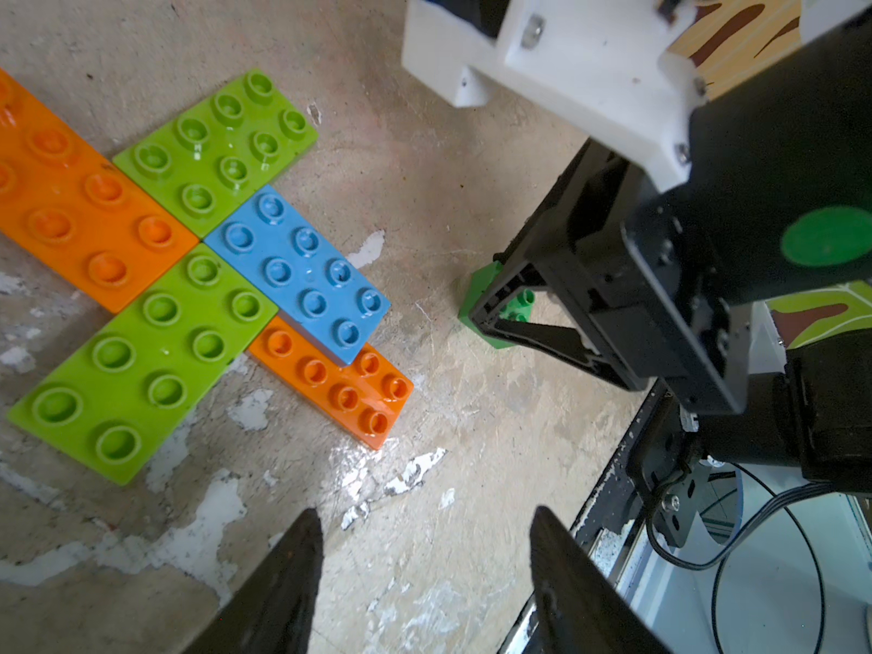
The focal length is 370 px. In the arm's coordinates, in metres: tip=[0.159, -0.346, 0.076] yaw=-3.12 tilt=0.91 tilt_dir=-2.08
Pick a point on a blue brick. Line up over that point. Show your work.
Blue brick: pixel (266, 239)
Going straight down, the gripper lands at: (340, 494)
Gap right in the picture ≈ -0.041 m
Gap up in the picture ≈ 0.086 m
Picture right, in the arm's axes = (cos(yaw), sin(yaw)) = (cos(-3.12), sin(-3.12)) = (-1.000, -0.022)
Picture up, in the arm's axes = (-sin(yaw), cos(yaw)) = (0.022, -1.000)
Move = gap right × picture right + gap up × picture up = -0.041 × (-1.000, -0.022) + 0.086 × (0.022, -1.000) = (0.043, -0.085) m
Target = tip + move = (0.159, -0.346) + (0.043, -0.085) = (0.202, -0.431) m
Distance to move = √(0.043² + (-0.085)²) = 0.095 m
Already lined up (within 0.02 m)? 0.095 ≥ 0.02, so no
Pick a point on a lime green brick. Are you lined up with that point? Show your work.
Lime green brick: pixel (116, 398)
Going straight down, the gripper lands at: (340, 494)
Gap right in the picture ≈ -0.073 m
Gap up in the picture ≈ 0.032 m
Picture right, in the arm's axes = (cos(yaw), sin(yaw)) = (cos(-3.12), sin(-3.12)) = (-1.000, -0.022)
Picture up, in the arm's axes = (-sin(yaw), cos(yaw)) = (0.022, -1.000)
Move = gap right × picture right + gap up × picture up = -0.073 × (-1.000, -0.022) + 0.032 × (0.022, -1.000) = (0.074, -0.030) m
Target = tip + move = (0.159, -0.346) + (0.074, -0.030) = (0.233, -0.376) m
Distance to move = √(0.074² + (-0.030)²) = 0.080 m
Lined up (within 0.02 m)? 0.080 ≥ 0.02, so no
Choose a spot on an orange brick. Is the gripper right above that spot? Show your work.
Orange brick: pixel (135, 235)
Going straight down, the gripper lands at: (340, 494)
Gap right in the picture ≈ -0.077 m
Gap up in the picture ≈ 0.077 m
Picture right, in the arm's axes = (cos(yaw), sin(yaw)) = (cos(-3.12), sin(-3.12)) = (-1.000, -0.022)
Picture up, in the arm's axes = (-sin(yaw), cos(yaw)) = (0.022, -1.000)
Move = gap right × picture right + gap up × picture up = -0.077 × (-1.000, -0.022) + 0.077 × (0.022, -1.000) = (0.079, -0.075) m
Target = tip + move = (0.159, -0.346) + (0.079, -0.075) = (0.238, -0.421) m
Distance to move = √(0.079² + (-0.075)²) = 0.109 m
Lined up (within 0.02 m)? 0.109 ≥ 0.02, so no
